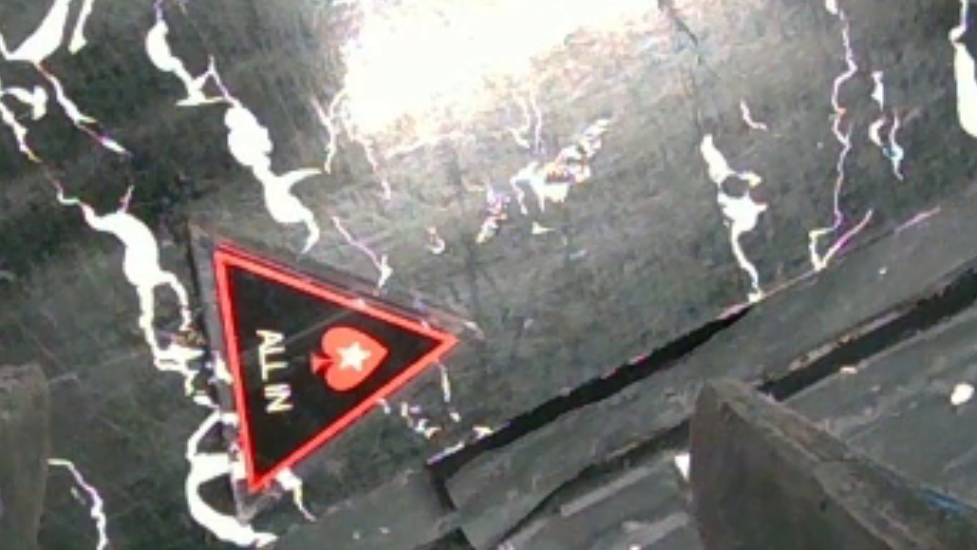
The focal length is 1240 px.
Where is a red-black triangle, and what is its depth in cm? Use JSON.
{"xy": [326, 346], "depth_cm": 27.5}
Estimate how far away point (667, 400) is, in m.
0.307
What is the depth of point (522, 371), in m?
0.294
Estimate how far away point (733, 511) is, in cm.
13.0
